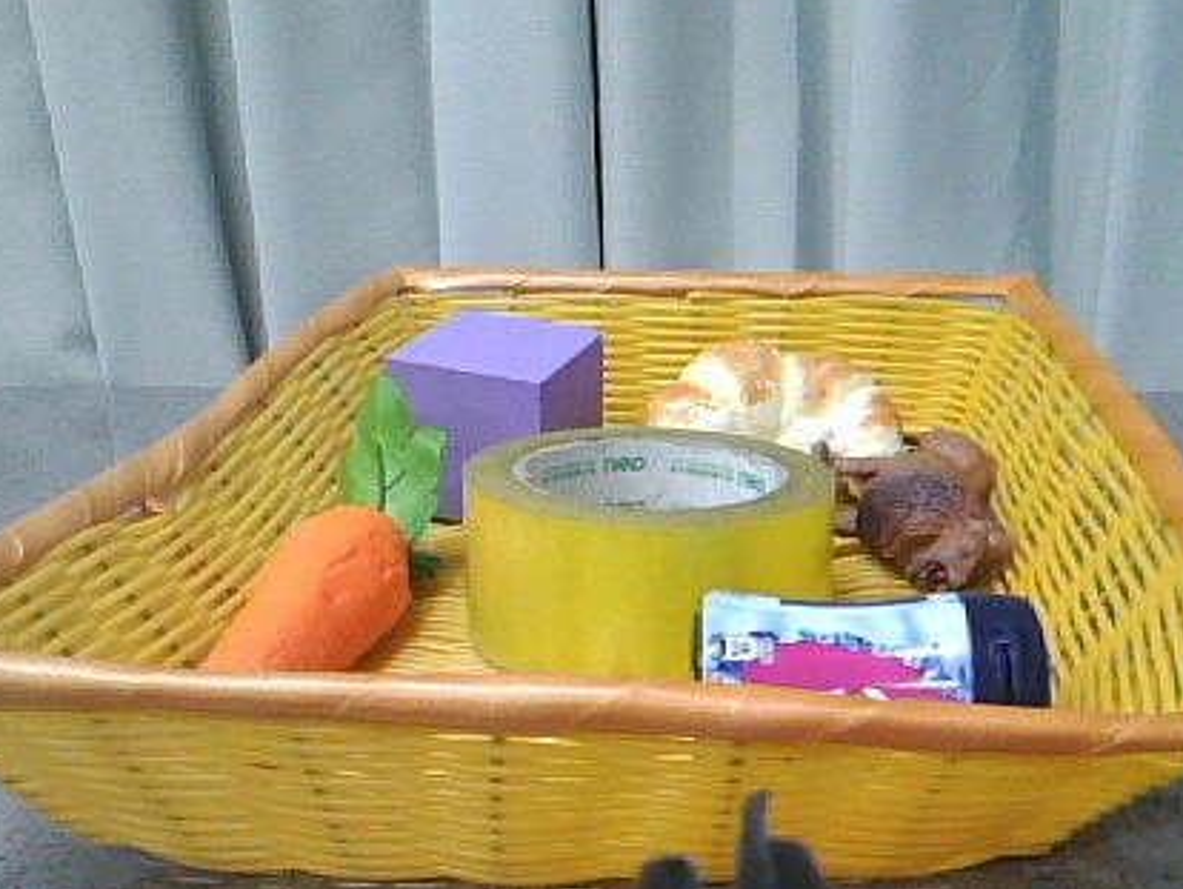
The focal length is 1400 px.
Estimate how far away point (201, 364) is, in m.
0.79
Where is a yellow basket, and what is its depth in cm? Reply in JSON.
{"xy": [1152, 658], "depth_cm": 31.5}
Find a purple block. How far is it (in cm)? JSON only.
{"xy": [492, 378], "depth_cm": 48.2}
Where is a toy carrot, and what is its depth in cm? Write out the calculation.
Position in the image: (332, 587)
Edge pixels: (300, 524), (410, 591)
Size in the image = √((410 − 300)² + (591 − 524)²) = 129 px
Actual size ≈ 3.7 cm
Distance = focal length × actual size / size in the image = 1400 × 3.7 / 129 = 40.2 cm
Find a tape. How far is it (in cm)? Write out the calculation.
Position in the image: (601, 530)
Edge pixels: (470, 551), (830, 551)
Size in the image = 830 − 470 = 360 px
Actual size ≈ 10.1 cm
Distance = focal length × actual size / size in the image = 1400 × 10.1 / 360 = 39.3 cm
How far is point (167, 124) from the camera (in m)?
0.73
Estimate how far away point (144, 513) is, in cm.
40.2
